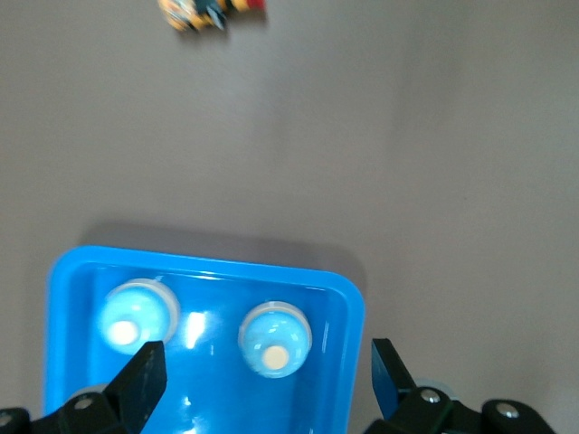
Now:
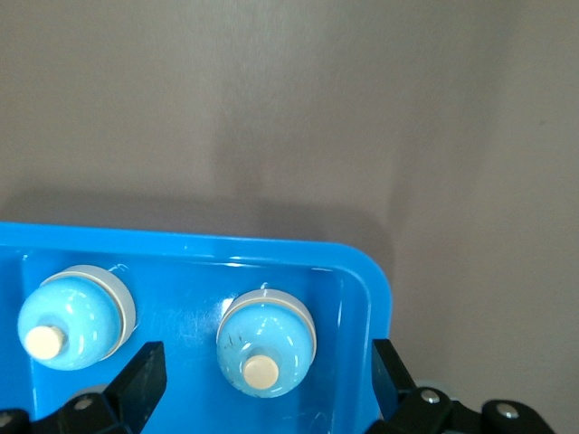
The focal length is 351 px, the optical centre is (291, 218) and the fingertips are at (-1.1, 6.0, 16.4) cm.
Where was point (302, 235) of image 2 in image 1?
[303, 264]
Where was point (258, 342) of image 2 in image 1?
[272, 337]
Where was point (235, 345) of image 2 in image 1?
[256, 339]
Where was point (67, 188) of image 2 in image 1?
[135, 222]
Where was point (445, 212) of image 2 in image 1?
[403, 254]
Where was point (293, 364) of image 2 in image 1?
[294, 355]
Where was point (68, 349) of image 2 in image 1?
[139, 338]
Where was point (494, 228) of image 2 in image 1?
[436, 267]
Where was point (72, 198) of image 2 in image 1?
[139, 229]
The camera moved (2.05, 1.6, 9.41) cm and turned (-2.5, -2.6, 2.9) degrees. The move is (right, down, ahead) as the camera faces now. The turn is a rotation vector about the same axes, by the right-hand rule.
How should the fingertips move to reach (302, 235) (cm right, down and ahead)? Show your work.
Match in image 1: (303, 264)
Lens distortion: small
With the camera's turn undone = (303, 264) rotated by (2.5, 2.6, -2.9) degrees = (321, 248)
Parallax in x = 321 − 302 = 19 px
Pixels from centre = 321 − 291 = 30 px
Depth = (focal length × move right − pixels from centre × move ahead) ÷ parallax = (351 × 2.05 − 30 × 9.41) ÷ 19 = (719.55 − 282.3) ÷ 19 = 437.25 ÷ 19 = 23.0 cm
Right of the camera = (x − centre x) × depth ÷ focal length = (302 − 291) × 23.0 ÷ 351 = 0.7 cm
Down from the camera = (y − centre y) × depth ÷ focal length = (235 − 218) × 23.0 ÷ 351 = 1.1 cm
From the fingertips = (right, down, depth) − fingertips = (0.7, 1.1, 23.0) − (-1.1, 6.0, 16.4) = (1.8, -4.9, 6.6) cm
Is that point where the fingertips would close? no
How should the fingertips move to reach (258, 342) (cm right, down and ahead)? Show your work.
Match in image 1: (272, 337)
Lens distortion: small
With the camera's turn undone = (272, 337) rotated by (2.5, 2.6, -2.9) degrees = (294, 320)
Parallax in x = 294 − 258 = 36 px
Pixels from centre = 294 − 291 = 3 px
Depth = (focal length × move right − pixels from centre × move ahead) ÷ parallax = (351 × 2.05 − 3 × 9.41) ÷ 36 = (719.55 − 28.23) ÷ 36 = 691.32 ÷ 36 = 19.2 cm
Right of the camera = (x − centre x) × depth ÷ focal length = (258 − 291) × 19.2 ÷ 351 = -1.8 cm
Down from the camera = (y − centre y) × depth ÷ focal length = (342 − 218) × 19.2 ÷ 351 = 6.8 cm
From the fingertips = (right, down, depth) − fingertips = (-1.8, 6.8, 19.2) − (-1.1, 6.0, 16.4) = (-0.7, 0.8, 2.8) cm
Is that point where the fingertips would close? no
